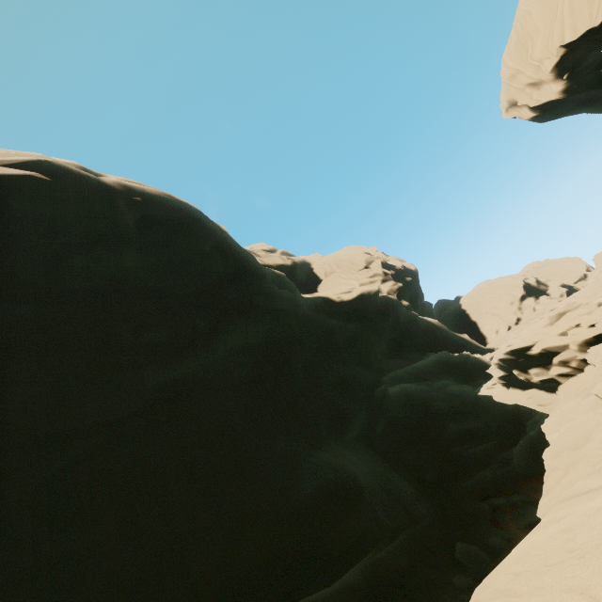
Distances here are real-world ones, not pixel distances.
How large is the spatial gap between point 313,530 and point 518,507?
16542 millimetres

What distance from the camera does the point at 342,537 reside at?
43.9 ft

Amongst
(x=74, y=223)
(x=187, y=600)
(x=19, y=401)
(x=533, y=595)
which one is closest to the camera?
(x=533, y=595)

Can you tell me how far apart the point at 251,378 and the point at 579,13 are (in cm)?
2917

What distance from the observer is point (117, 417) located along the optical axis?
1558 cm

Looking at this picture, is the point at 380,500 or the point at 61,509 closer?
the point at 61,509

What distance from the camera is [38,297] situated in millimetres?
16141

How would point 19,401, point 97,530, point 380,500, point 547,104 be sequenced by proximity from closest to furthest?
point 97,530, point 19,401, point 380,500, point 547,104

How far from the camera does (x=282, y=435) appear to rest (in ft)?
62.7

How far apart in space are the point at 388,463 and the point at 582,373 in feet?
45.5

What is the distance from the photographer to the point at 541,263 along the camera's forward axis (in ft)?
248

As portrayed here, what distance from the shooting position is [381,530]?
1498cm

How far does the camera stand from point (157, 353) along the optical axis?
709 inches

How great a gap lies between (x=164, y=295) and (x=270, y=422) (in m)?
11.3

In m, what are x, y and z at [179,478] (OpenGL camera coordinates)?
(-5.81, -8.46, -14.37)

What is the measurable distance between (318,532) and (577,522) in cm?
1247

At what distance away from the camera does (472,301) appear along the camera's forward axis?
183 feet

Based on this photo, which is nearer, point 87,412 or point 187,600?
point 187,600

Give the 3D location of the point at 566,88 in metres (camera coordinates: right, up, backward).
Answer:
(19.10, 15.25, -21.64)

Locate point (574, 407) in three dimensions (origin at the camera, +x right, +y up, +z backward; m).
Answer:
(10.45, -4.08, -11.52)

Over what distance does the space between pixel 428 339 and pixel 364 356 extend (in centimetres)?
1501

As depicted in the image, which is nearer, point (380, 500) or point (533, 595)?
point (533, 595)

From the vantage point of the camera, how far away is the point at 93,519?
11562mm
